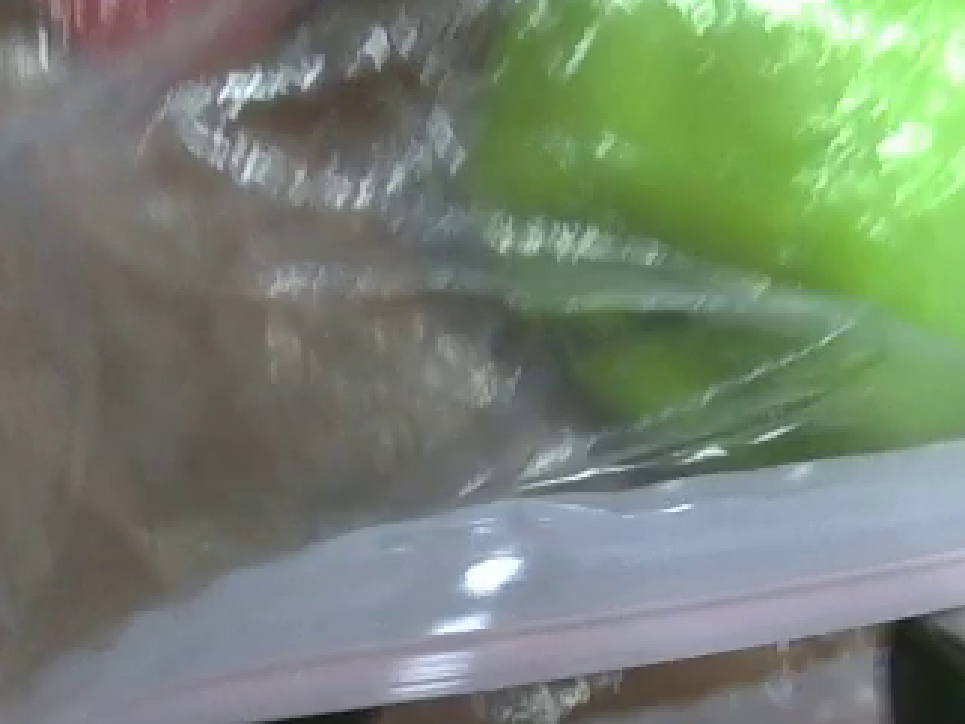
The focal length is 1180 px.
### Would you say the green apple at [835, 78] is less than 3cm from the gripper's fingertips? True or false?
False.

